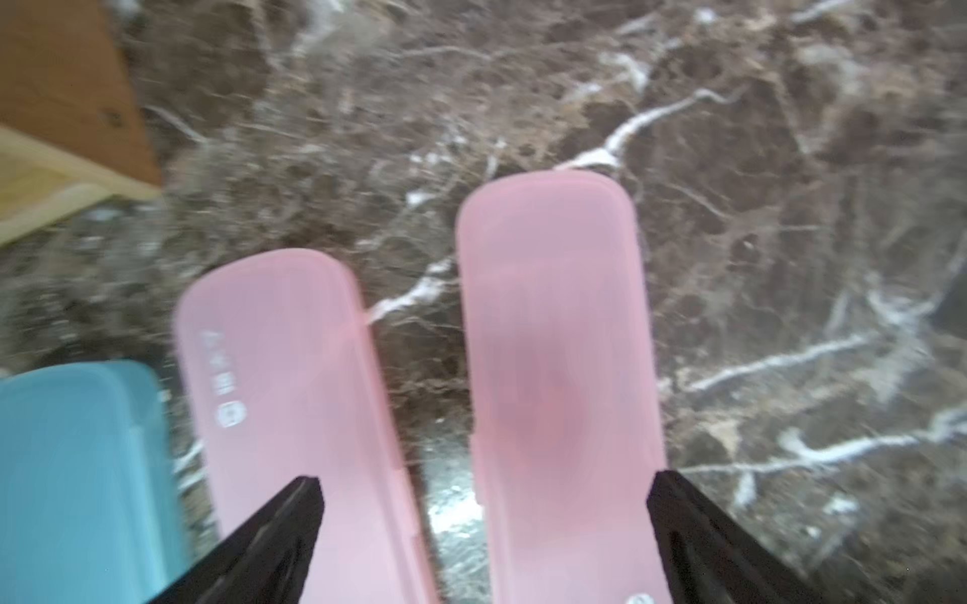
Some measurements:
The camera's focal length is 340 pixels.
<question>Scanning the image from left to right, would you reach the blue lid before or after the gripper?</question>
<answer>before</answer>
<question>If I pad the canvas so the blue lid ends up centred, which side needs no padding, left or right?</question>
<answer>right</answer>
